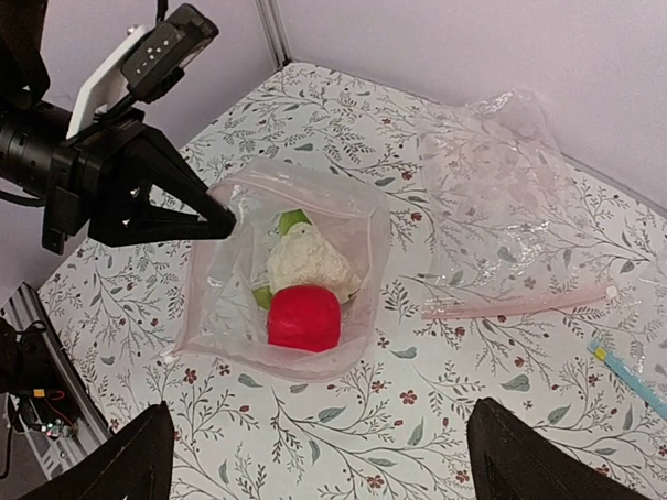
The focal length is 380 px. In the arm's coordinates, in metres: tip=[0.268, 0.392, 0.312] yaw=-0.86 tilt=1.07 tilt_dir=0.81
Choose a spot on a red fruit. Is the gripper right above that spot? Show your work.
Red fruit: at (305, 312)
Where the gripper would land: (374, 453)
Error right in the picture ≈ -0.047 m
Error up in the picture ≈ 0.125 m
Picture right, in the arm's axes = (cos(yaw), sin(yaw)) = (cos(-0.86), sin(-0.86)) = (0.652, -0.758)
Picture up, in the arm's axes = (-sin(yaw), cos(yaw)) = (0.758, 0.652)
Move = error right × picture right + error up × picture up = -0.047 × (0.652, -0.758) + 0.125 × (0.758, 0.652) = (0.064, 0.117) m
Target = tip + move = (0.268, 0.392) + (0.064, 0.117) = (0.332, 0.509) m
Distance to move = √(0.064² + 0.117²) = 0.133 m
Lined up (within 0.02 m)? 0.133 ≥ 0.02, so no
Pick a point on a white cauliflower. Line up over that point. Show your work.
White cauliflower: at (303, 260)
Where the gripper would land: (374, 453)
Error right in the picture ≈ -0.054 m
Error up in the picture ≈ 0.196 m
Picture right, in the arm's axes = (cos(yaw), sin(yaw)) = (cos(-0.86), sin(-0.86)) = (0.652, -0.758)
Picture up, in the arm's axes = (-sin(yaw), cos(yaw)) = (0.758, 0.652)
Move = error right × picture right + error up × picture up = -0.054 × (0.652, -0.758) + 0.196 × (0.758, 0.652) = (0.113, 0.169) m
Target = tip + move = (0.268, 0.392) + (0.113, 0.169) = (0.381, 0.561) m
Distance to move = √(0.113² + 0.169²) = 0.203 m
Lined up before the move (within 0.02 m)? 0.203 ≥ 0.02, so no
